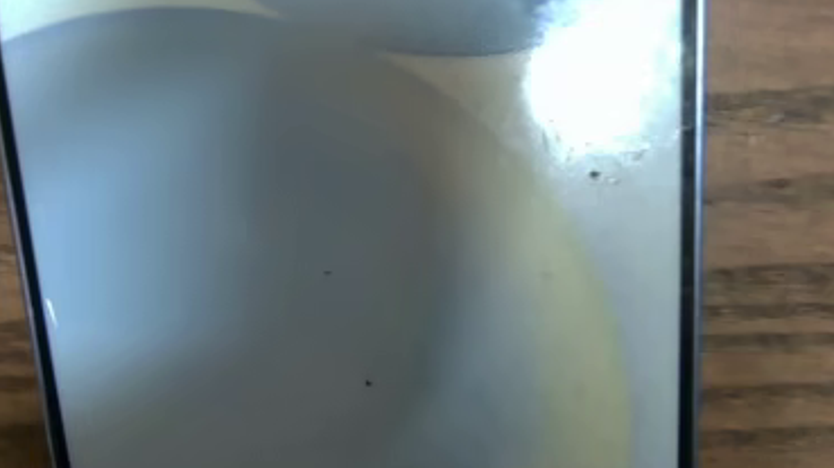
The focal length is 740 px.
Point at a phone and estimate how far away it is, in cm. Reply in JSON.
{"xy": [344, 82], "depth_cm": 7.6}
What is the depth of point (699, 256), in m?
0.088
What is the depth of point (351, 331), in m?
0.081
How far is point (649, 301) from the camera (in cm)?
8.2
